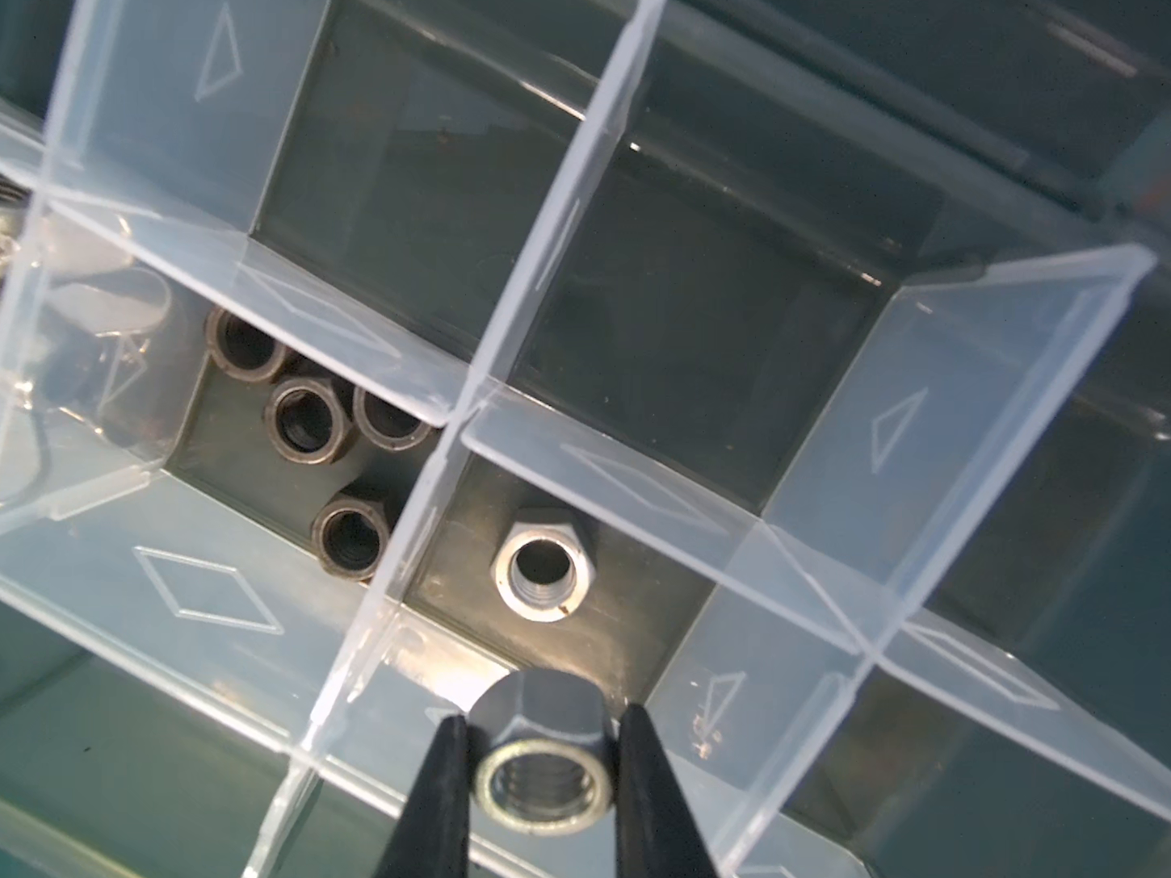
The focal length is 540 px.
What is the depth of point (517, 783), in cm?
8.9
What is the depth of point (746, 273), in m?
0.125
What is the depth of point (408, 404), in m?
0.084
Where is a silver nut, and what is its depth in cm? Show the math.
Pixel: (543, 742)
Edges: (473, 757), (616, 747)
Size in pixels = √((616 − 473)² + (757 − 747)²) = 143 px
Actual size ≈ 2.2 cm
Depth = focal length × actual size ÷ size in pixels = 540 × 2.2 ÷ 143 = 8.3 cm
